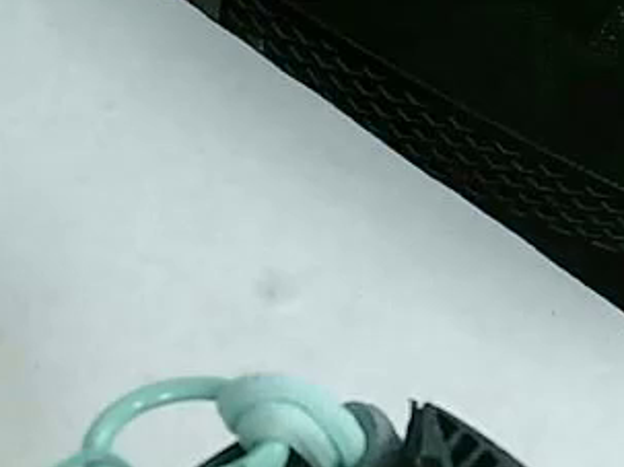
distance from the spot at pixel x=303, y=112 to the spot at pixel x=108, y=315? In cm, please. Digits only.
13.0
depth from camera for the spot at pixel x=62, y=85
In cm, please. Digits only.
37.9
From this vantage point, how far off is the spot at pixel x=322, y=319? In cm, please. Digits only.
36.0
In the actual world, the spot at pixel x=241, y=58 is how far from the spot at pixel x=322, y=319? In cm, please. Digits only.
12.6
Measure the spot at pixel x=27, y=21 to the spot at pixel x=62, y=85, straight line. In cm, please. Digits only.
3.3
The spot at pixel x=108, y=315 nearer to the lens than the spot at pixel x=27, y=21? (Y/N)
Y
